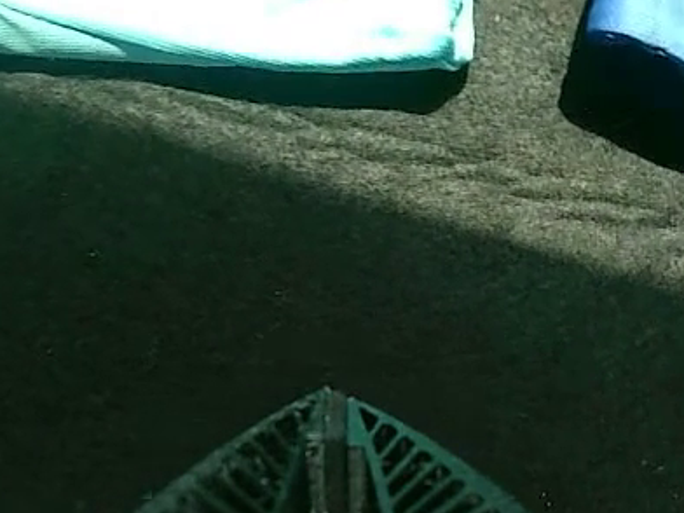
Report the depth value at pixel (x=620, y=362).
25.9 cm
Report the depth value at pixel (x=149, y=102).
25.9 cm
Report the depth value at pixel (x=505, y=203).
25.8 cm
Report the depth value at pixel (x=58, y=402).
26.1 cm
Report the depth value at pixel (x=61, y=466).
26.1 cm
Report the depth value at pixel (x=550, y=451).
25.9 cm
